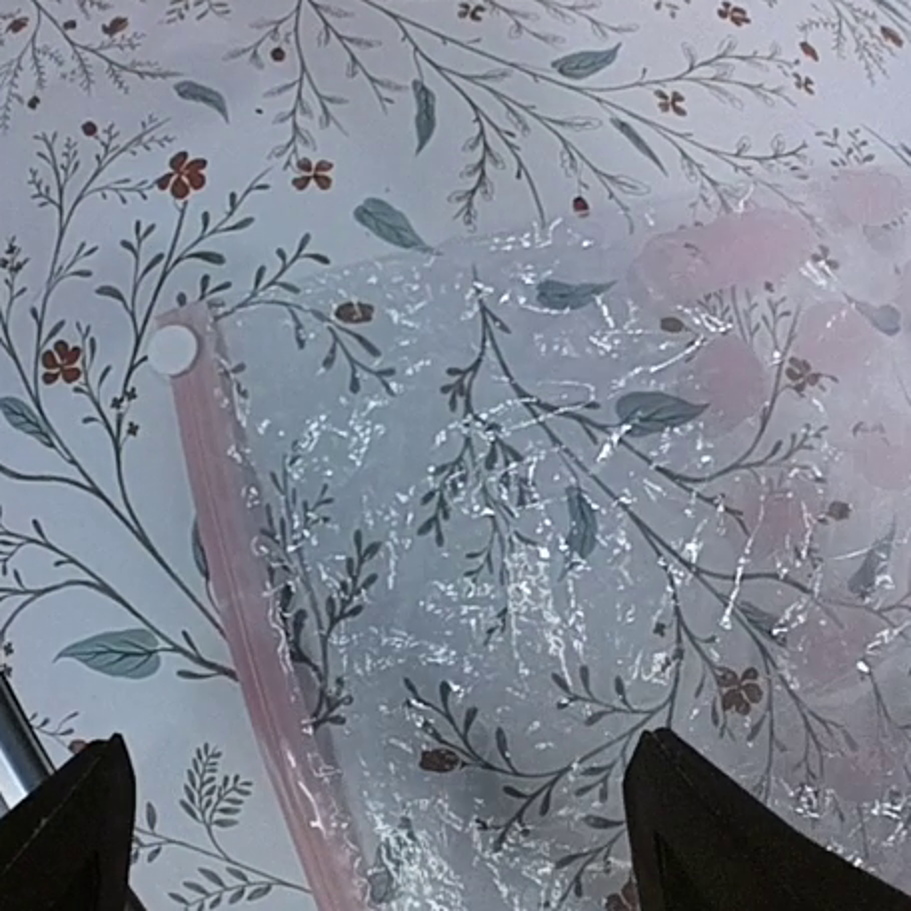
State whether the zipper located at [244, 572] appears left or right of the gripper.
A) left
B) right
A
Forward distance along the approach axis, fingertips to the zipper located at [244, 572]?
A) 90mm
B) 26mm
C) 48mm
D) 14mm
A
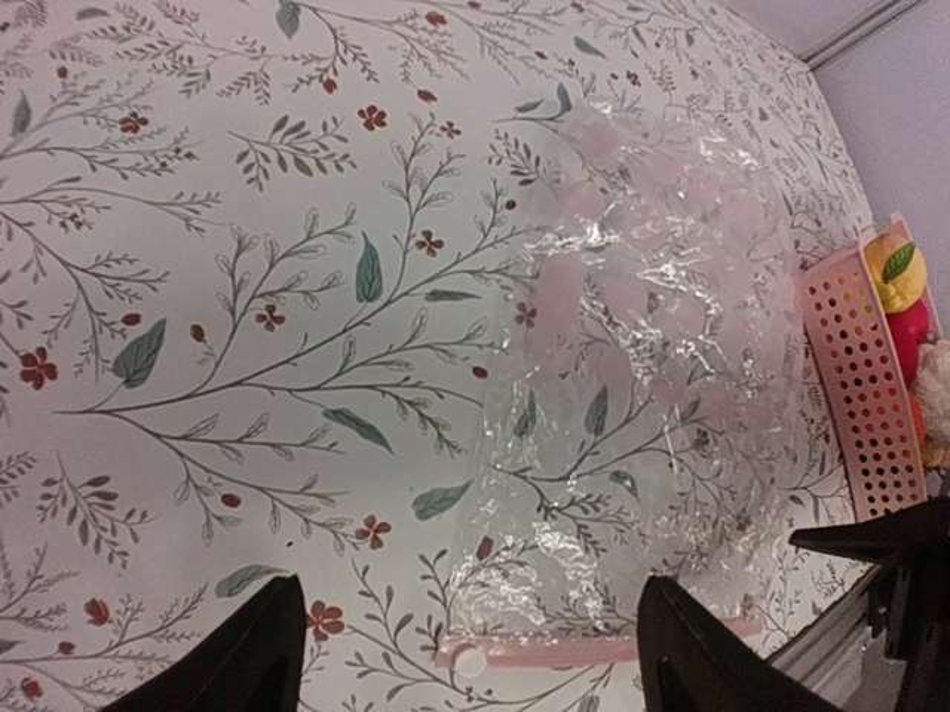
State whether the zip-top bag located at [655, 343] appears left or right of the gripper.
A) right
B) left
A
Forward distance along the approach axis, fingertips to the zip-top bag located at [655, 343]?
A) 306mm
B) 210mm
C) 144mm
B
